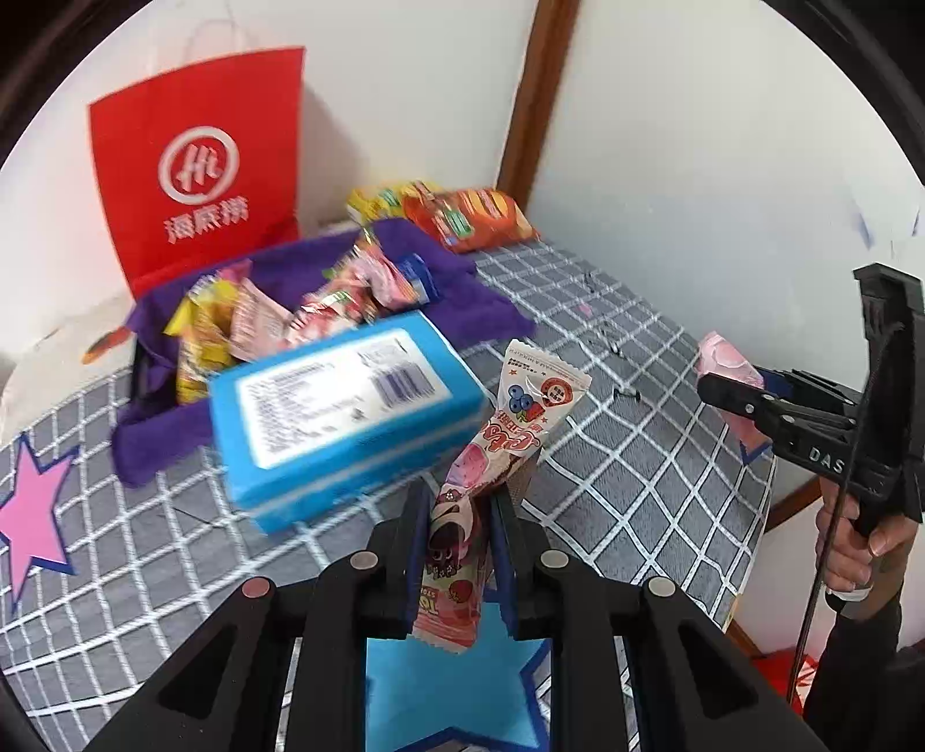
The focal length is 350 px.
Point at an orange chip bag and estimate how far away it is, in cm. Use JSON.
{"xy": [467, 220], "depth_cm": 42.2}
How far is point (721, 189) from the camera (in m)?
0.36
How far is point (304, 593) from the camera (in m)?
0.07
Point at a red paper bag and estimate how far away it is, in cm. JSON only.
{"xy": [232, 179], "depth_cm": 25.7}
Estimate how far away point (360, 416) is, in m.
0.18
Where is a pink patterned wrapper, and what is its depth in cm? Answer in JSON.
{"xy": [721, 358], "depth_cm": 17.8}
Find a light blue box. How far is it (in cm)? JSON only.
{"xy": [319, 424], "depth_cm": 17.5}
